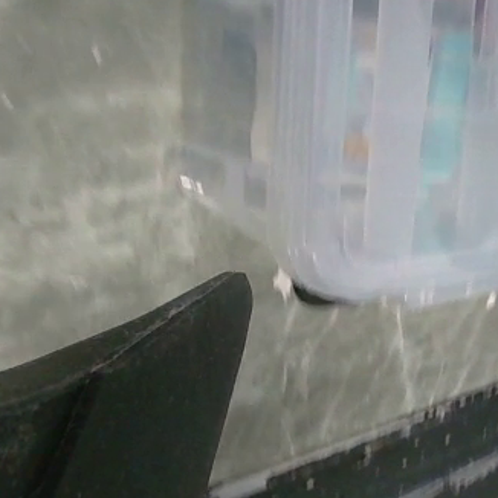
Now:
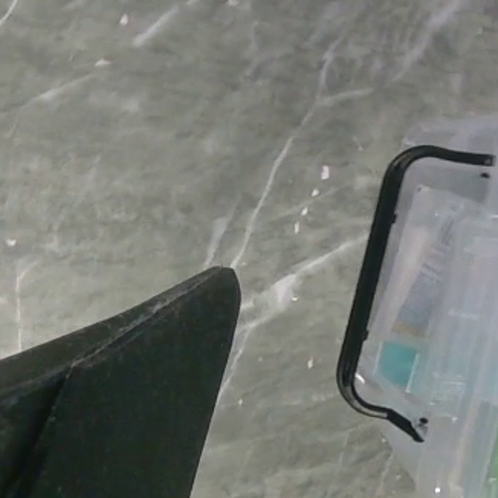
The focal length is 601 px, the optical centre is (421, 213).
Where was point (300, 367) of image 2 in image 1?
[83, 58]
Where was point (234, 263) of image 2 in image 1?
out of view
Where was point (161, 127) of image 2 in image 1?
out of view
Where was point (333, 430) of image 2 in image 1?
[144, 140]
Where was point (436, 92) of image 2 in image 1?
out of view
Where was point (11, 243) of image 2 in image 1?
out of view
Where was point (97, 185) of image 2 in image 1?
out of view
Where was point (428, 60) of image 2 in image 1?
out of view
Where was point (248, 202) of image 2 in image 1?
out of view
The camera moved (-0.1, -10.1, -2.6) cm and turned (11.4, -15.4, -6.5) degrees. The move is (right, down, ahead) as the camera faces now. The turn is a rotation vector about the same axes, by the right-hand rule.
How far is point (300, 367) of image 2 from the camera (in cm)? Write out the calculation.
Match in image 1: (83, 58)
Lens distortion: small
Corrected for the turn = (83, 58) rotated by (-11.4, 15.4, 6.5) degrees = (289, 166)
Shift in y = 166 − 367 = -201 px
Pixels from centre = 166 − 213 = -47 px
Depth = (focal length × move down − pixels from centre × move ahead) / shift = (601 × (-10.1) − (-47) × (-2.6)) / (-201) = (-6070.1 − 122.2) / (-201) = -6192.3 / (-201) = 30.8 cm
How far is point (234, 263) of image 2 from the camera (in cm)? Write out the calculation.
Match in image 1: out of view, so can't triangulate
Depth ≈ 28.6 cm
